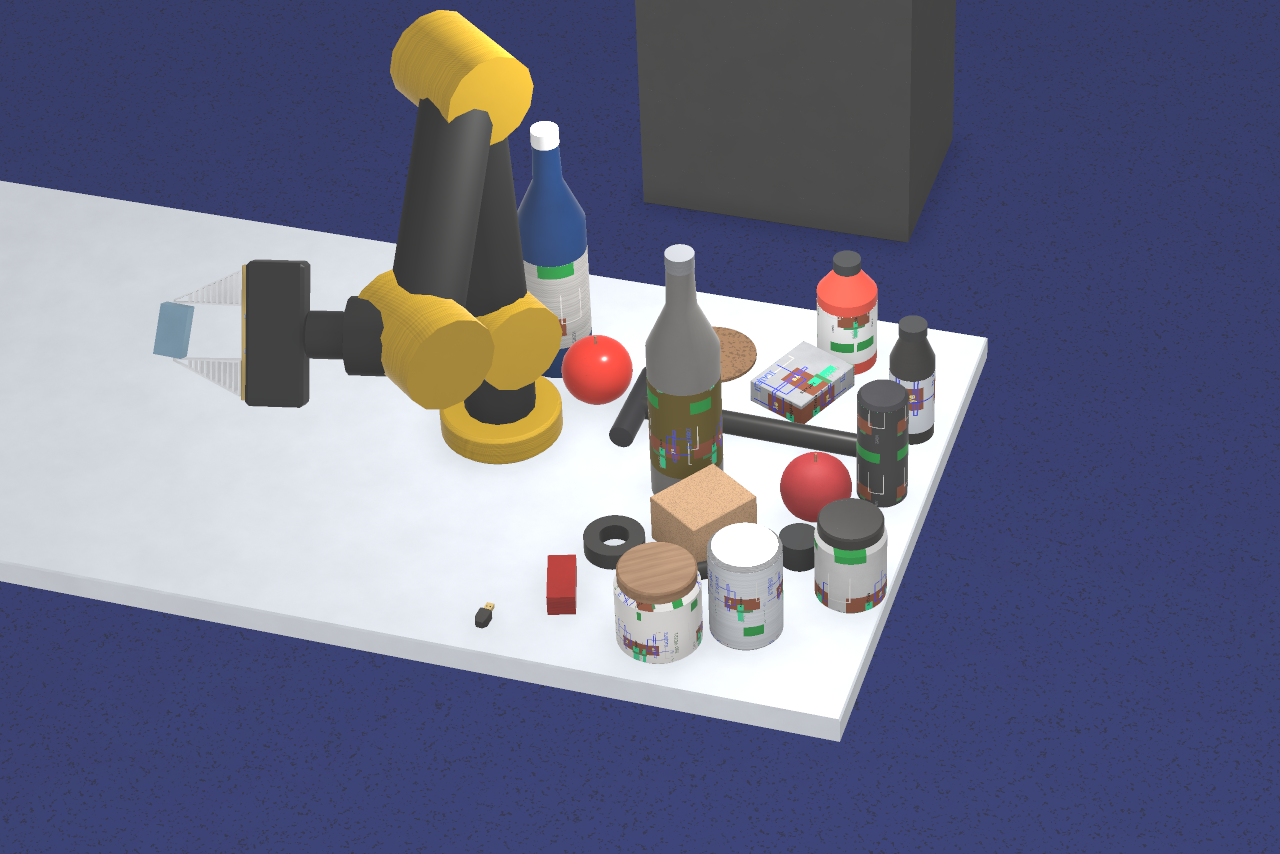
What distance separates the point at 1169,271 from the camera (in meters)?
5.227

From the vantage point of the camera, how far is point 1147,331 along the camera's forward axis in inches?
201.40

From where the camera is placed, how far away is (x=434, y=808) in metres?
4.406

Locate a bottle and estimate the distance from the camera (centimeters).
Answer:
(848, 313), 373.8 centimeters

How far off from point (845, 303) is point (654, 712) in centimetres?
96.1

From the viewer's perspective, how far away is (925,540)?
4.771m

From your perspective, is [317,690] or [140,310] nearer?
[140,310]

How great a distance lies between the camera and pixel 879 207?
5.277 m

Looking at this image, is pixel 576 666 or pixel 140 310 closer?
pixel 576 666

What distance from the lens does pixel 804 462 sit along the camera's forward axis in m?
3.574

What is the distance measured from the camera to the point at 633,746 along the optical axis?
176.36 inches

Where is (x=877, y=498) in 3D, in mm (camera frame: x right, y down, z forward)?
(245, 74, 3605)

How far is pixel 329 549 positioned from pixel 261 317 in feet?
1.070

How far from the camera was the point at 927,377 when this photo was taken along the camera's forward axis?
11.958 feet

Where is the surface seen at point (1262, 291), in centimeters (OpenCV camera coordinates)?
(92.3, -20.1, 518.1)

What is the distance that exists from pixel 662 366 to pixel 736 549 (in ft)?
0.731

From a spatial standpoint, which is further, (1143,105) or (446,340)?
(1143,105)

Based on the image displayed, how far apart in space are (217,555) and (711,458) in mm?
518

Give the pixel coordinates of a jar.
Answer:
(850,556)
